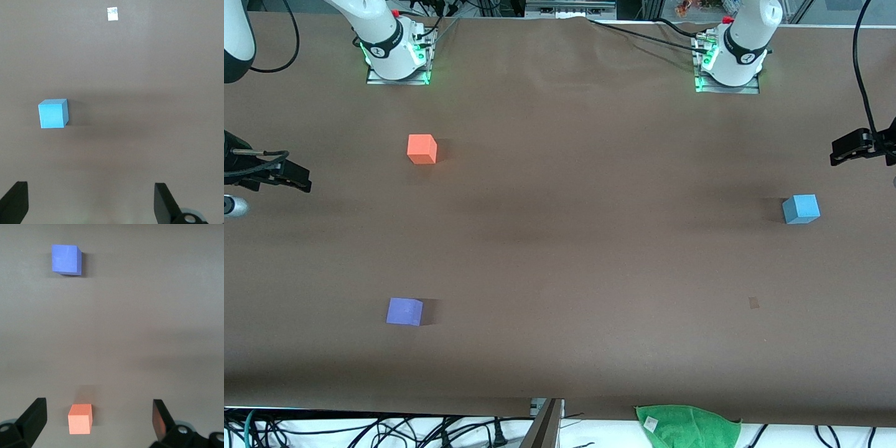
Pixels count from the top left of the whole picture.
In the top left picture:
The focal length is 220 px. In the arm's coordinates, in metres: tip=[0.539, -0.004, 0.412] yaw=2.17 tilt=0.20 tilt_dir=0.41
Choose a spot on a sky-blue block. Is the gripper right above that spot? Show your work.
Sky-blue block: at (53, 114)
Where the gripper would land: (107, 84)
Error right in the image ~ -0.134 m
Error up in the image ~ -0.061 m
Image right, in the arm's axes = (cos(yaw), sin(yaw)) = (cos(2.17), sin(2.17)) = (-0.564, 0.826)
Image up, in the arm's axes = (-sin(yaw), cos(yaw)) = (-0.826, -0.564)
Move = error right * image right + error up * image up = -0.134 * (-0.564, 0.826) + (-0.061) * (-0.826, -0.564) = (0.126, -0.076) m
New position = tip + move = (0.539, -0.004) + (0.126, -0.076) = (0.665, -0.080) m
Length of the move = sqrt(0.126**2 + (-0.076)**2) = 0.147 m
Lined up (within 0.02 m)? 0.147 >= 0.02, so no
